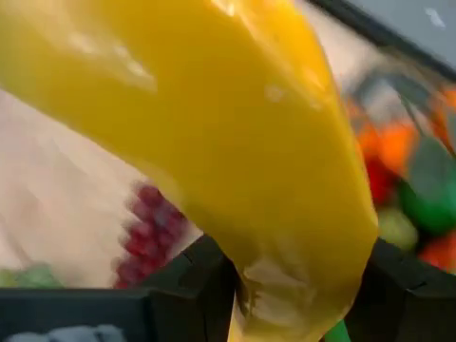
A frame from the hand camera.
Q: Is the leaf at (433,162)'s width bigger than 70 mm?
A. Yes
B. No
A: B
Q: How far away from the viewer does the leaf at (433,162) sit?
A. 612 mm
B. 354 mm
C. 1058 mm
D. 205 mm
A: D
